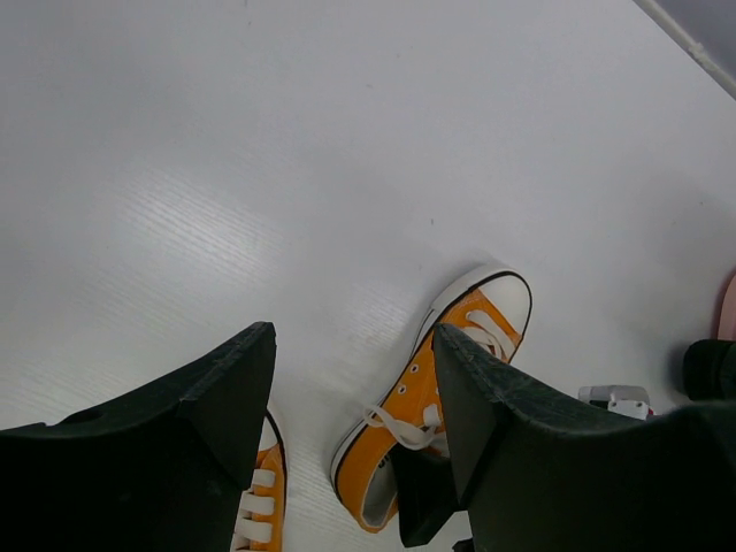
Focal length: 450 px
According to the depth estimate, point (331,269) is 38.5 centimeters from the camera.
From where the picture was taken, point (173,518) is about 7.3 centimeters away.
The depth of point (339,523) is 37.9 centimeters.
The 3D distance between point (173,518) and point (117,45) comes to 38.2 centimeters.
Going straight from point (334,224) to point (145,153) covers 15.6 centimeters.
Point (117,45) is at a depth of 34.1 centimeters.
